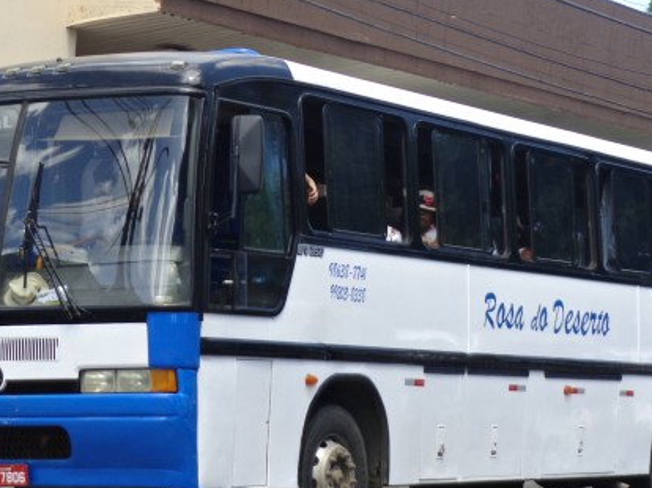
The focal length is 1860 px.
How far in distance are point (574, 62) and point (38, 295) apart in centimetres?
2203

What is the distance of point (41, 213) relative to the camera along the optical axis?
37.1 ft

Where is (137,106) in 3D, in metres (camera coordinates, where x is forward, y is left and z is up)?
(11.32, 1.14, 0.84)

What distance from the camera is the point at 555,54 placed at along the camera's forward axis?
31593 mm

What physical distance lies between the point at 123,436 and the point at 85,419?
0.27m

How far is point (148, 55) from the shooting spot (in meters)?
11.6

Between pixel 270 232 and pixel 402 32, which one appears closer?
pixel 270 232

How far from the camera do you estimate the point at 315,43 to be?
25113 millimetres

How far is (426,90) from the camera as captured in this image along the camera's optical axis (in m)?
28.2

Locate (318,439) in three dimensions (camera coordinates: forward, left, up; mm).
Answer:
(12040, 46, -1272)

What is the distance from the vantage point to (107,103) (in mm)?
11391

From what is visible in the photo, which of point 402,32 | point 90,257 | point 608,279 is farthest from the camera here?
point 402,32

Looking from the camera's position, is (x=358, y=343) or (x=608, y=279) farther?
(x=608, y=279)

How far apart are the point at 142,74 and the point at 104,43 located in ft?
43.8

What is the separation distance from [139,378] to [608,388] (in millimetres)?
5985

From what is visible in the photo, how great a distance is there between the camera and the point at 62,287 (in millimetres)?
11126

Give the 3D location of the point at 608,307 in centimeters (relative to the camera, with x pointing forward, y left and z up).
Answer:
(1572, -239, -54)

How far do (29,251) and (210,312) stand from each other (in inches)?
48.1

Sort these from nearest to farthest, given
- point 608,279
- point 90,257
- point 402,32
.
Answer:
point 90,257
point 608,279
point 402,32

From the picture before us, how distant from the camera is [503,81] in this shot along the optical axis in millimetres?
29416

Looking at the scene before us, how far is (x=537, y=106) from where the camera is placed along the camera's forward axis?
30268 millimetres

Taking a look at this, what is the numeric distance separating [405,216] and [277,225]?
165cm

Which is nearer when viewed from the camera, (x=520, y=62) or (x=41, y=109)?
(x=41, y=109)
